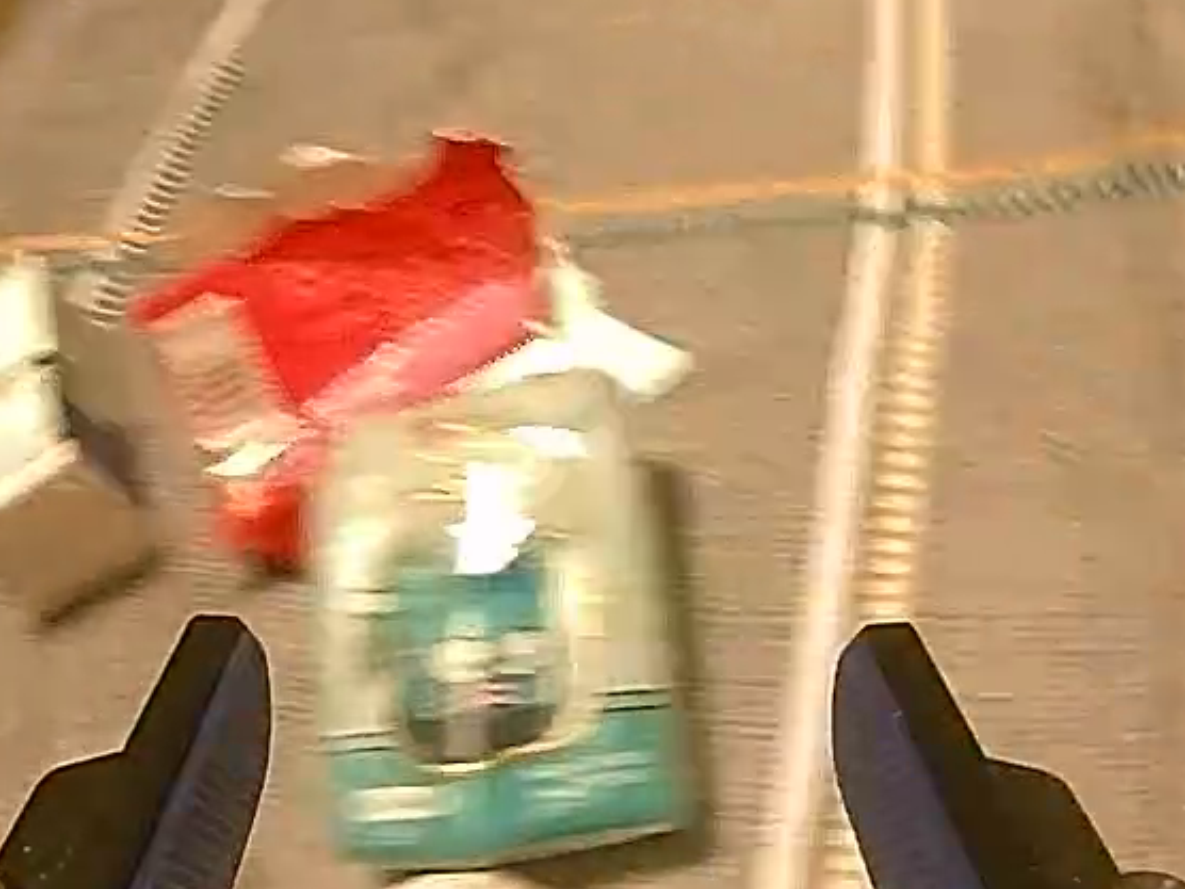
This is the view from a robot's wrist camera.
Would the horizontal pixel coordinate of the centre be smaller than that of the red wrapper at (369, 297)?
No.
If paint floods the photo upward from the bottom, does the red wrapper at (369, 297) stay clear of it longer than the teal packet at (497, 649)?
Yes.
